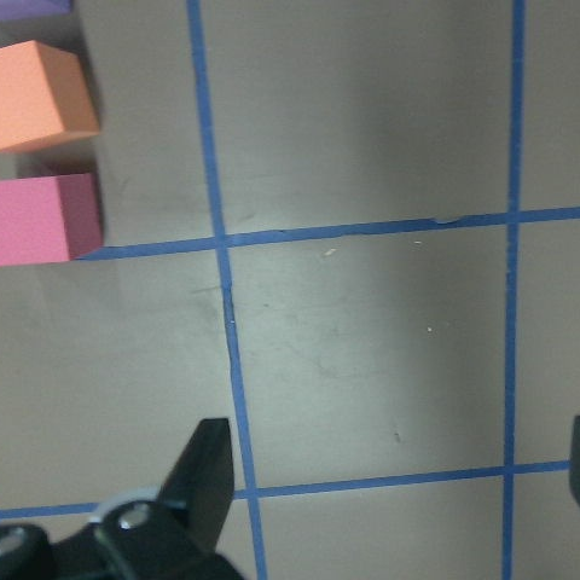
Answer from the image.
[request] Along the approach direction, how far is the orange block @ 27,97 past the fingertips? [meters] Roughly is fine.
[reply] About 0.23 m, forward only.
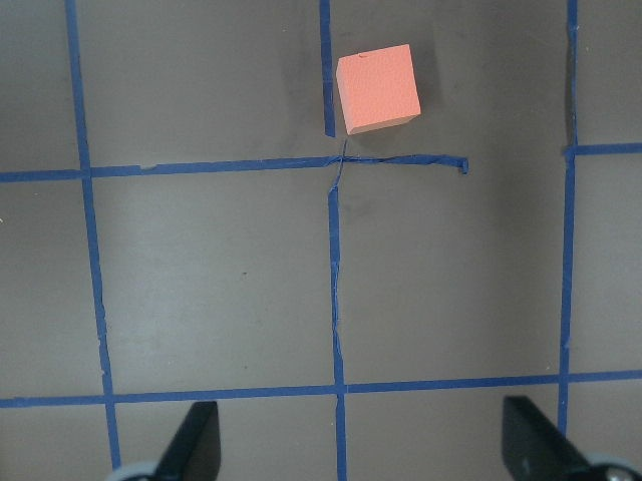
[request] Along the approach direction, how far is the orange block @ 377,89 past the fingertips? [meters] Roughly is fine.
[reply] About 0.25 m, forward only.
